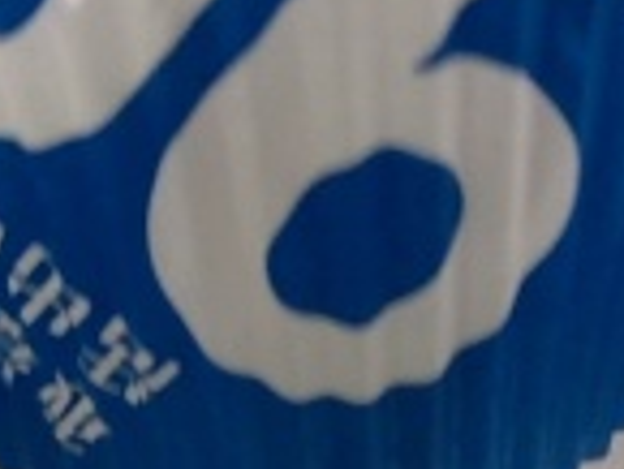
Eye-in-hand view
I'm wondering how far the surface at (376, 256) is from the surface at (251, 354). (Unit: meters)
0.013 meters
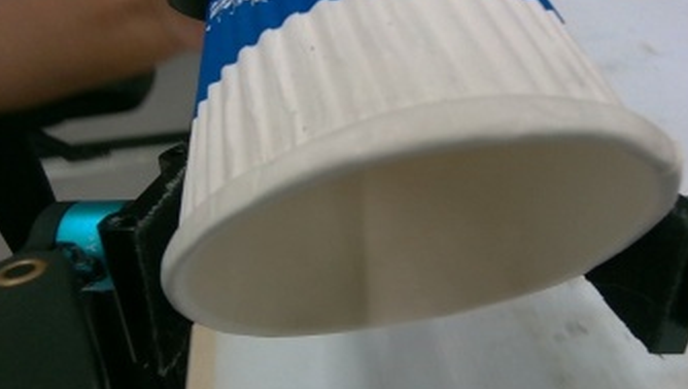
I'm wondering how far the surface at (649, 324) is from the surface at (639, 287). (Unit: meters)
0.007 meters
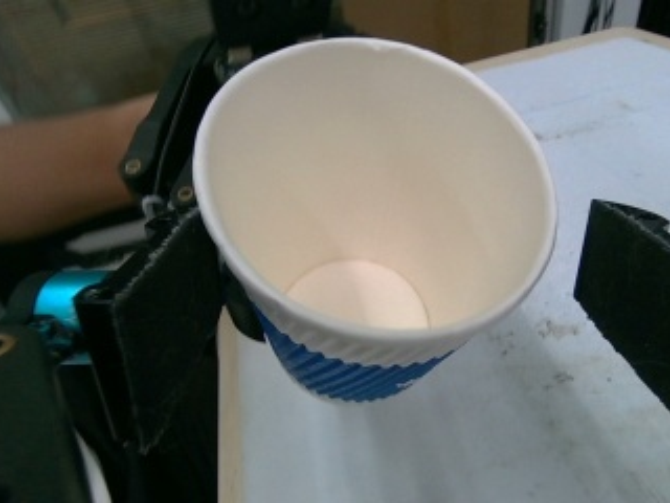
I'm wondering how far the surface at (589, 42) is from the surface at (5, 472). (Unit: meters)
0.689 meters
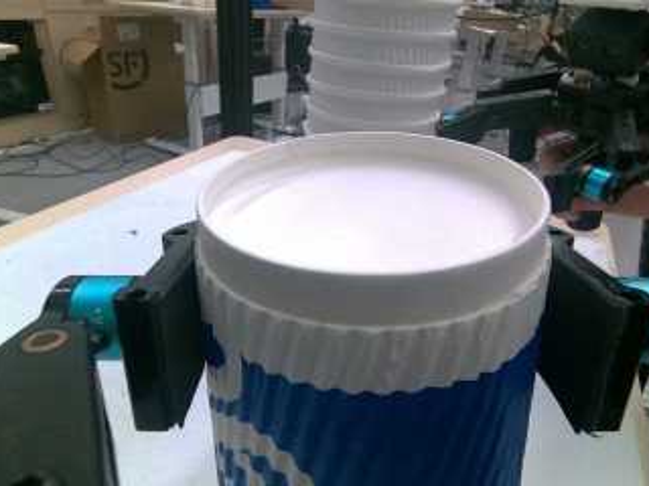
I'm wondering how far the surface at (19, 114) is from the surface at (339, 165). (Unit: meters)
2.839 meters
